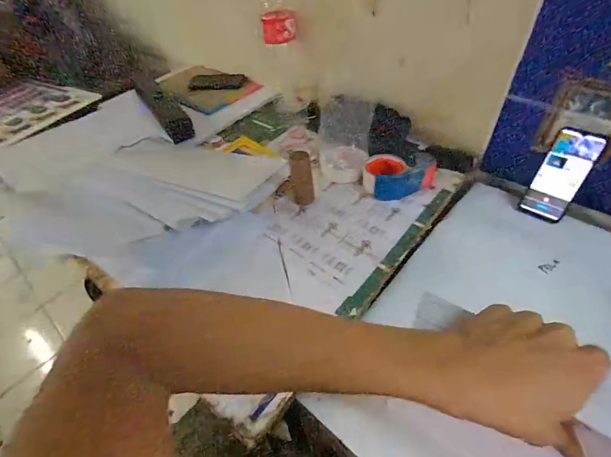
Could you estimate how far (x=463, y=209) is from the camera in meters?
0.698

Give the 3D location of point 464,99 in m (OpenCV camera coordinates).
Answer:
(0.327, -0.265, 0.692)

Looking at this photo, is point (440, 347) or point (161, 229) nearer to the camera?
point (440, 347)

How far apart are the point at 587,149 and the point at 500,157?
0.140m

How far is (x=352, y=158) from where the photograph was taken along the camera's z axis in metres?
0.696

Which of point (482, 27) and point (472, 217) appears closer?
point (482, 27)

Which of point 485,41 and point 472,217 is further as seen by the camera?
point 472,217

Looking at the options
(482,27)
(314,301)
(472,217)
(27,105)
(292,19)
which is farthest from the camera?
(27,105)

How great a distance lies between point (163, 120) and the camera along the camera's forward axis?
83.3 cm

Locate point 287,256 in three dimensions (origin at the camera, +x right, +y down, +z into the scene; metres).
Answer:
(-0.031, 0.049, 0.592)

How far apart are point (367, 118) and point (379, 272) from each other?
318mm

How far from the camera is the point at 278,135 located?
2.873ft

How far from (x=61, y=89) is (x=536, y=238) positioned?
5.123ft

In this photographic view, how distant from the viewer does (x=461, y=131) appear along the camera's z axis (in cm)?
72.3

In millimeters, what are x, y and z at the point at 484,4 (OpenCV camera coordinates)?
(309, -386, 579)

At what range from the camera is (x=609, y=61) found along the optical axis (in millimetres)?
526

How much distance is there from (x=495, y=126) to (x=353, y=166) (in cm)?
29.9

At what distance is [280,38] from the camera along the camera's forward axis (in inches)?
32.18

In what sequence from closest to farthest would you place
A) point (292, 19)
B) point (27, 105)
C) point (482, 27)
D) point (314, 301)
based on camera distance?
point (314, 301)
point (482, 27)
point (292, 19)
point (27, 105)

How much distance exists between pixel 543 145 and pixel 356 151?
13.93 inches

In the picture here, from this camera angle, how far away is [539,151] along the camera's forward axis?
0.647m

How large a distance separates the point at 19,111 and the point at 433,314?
1388 mm

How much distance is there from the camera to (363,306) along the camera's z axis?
52.1cm
